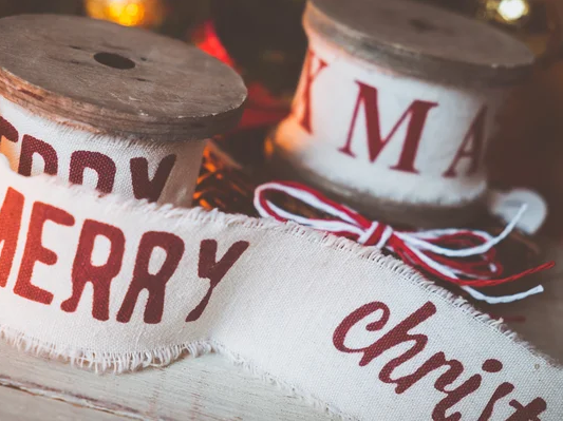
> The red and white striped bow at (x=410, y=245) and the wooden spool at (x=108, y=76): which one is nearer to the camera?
Of the red and white striped bow at (x=410, y=245) and the wooden spool at (x=108, y=76), nearest the camera position is the wooden spool.
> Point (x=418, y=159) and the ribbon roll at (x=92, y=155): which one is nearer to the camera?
Of point (x=418, y=159) and the ribbon roll at (x=92, y=155), nearest the camera position is the ribbon roll at (x=92, y=155).
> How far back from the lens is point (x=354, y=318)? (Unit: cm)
The camera sees point (x=354, y=318) at a depth of 24.8 cm.
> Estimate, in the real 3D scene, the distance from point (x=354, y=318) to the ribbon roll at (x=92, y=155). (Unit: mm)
A string stretched from point (x=354, y=318) to the ribbon roll at (x=92, y=155) would measure 76 mm.
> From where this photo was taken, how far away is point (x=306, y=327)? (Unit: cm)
Point (x=306, y=327) sits 25.1 cm from the camera.
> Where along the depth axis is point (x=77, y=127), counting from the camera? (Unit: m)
The z-distance from the camera to point (x=77, y=127) is 0.234 m.
